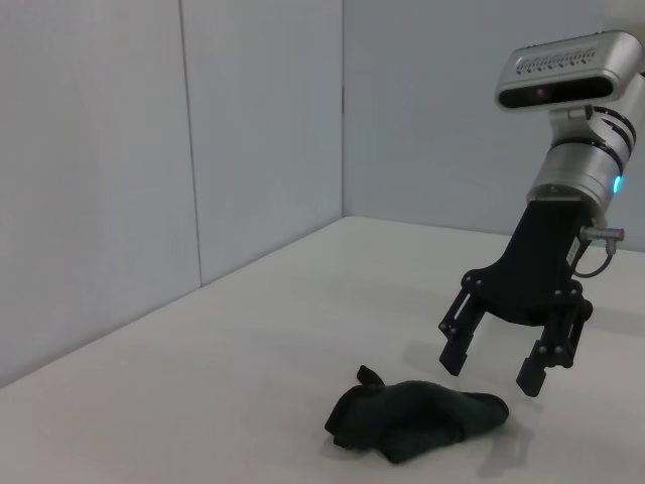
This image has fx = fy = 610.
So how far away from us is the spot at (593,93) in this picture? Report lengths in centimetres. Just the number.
43.0

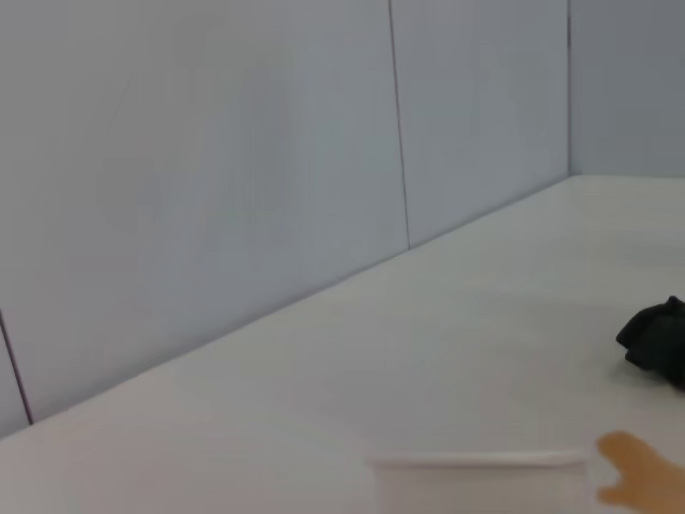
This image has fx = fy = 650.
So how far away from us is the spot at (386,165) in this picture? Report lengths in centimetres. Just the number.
64.5

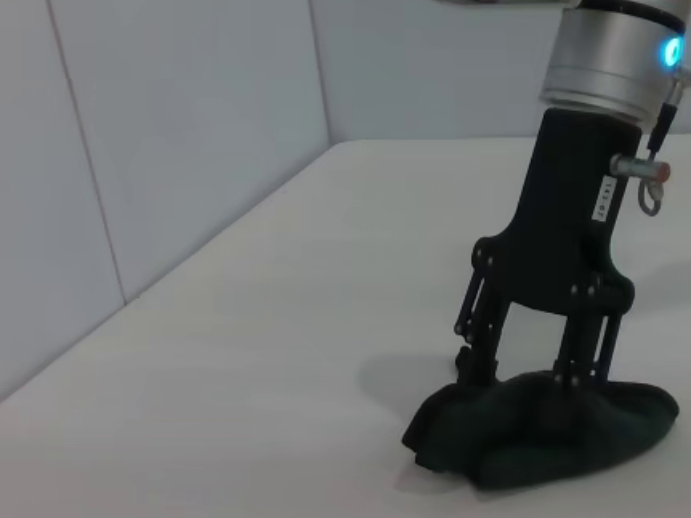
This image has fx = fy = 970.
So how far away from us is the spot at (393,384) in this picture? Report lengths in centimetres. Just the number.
56.7

